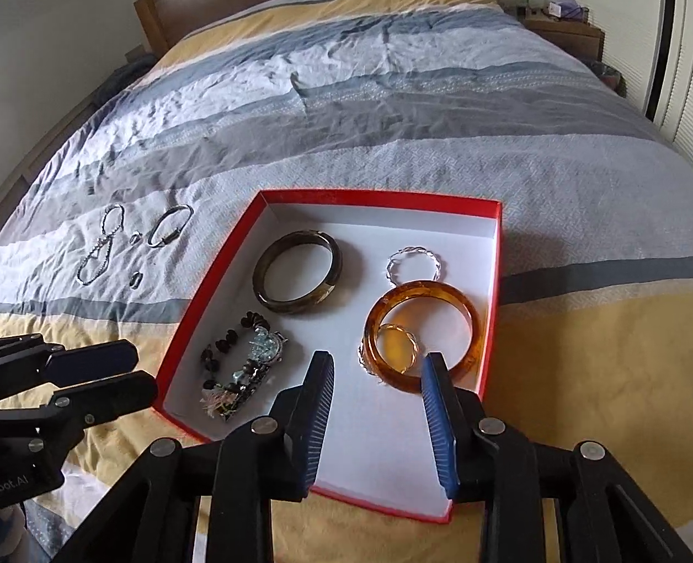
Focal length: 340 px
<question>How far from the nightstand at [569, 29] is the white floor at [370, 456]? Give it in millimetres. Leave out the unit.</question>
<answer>1694</answer>
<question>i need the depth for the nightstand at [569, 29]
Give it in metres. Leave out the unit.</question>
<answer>0.928</answer>
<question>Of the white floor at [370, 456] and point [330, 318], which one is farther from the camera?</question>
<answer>point [330, 318]</answer>
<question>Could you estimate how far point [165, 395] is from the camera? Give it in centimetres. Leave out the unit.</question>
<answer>20.9</answer>
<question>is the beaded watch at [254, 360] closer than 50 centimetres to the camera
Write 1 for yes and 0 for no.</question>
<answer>1</answer>
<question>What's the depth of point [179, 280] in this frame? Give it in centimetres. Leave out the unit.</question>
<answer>30.3</answer>
